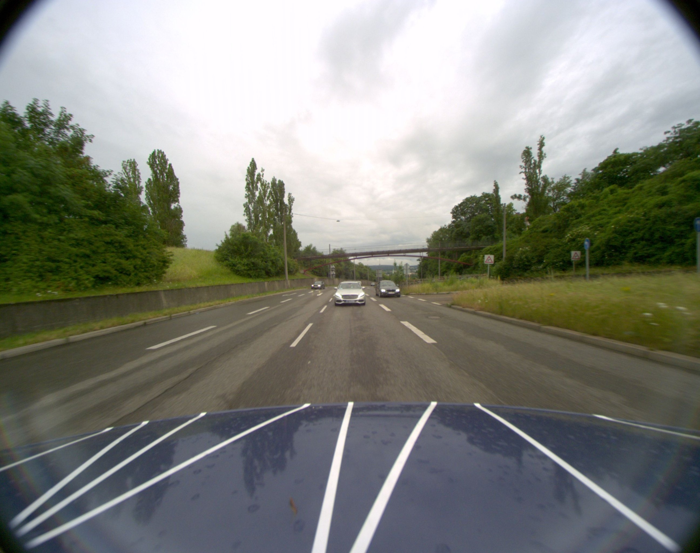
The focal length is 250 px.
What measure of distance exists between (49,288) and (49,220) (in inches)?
116

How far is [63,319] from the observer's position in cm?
811

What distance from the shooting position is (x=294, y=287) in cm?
3694

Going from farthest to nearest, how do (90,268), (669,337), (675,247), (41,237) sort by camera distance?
(675,247), (90,268), (41,237), (669,337)

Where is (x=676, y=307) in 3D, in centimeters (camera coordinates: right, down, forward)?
(674, 59, 509)

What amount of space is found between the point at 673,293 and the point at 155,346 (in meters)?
13.5

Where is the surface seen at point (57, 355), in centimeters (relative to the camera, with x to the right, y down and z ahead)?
(-751, 195, 627)

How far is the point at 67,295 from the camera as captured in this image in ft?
31.1

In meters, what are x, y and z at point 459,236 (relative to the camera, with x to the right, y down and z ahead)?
(28.92, -11.46, 65.96)

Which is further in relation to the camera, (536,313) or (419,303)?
(419,303)

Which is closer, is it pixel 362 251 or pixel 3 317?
pixel 3 317

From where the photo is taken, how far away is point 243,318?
11213 millimetres

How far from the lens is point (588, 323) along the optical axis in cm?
518

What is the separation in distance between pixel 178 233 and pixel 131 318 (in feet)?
162

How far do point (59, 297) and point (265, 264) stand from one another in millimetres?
20468

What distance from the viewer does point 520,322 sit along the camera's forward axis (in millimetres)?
7810

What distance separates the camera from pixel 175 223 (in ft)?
166

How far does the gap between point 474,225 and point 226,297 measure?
57.2 meters

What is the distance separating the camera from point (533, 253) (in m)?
32.3

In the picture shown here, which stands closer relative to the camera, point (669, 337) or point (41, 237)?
point (669, 337)

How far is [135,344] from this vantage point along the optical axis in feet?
23.8

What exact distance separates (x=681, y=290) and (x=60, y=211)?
21487 millimetres

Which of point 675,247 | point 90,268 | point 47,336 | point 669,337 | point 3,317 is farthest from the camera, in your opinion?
point 675,247
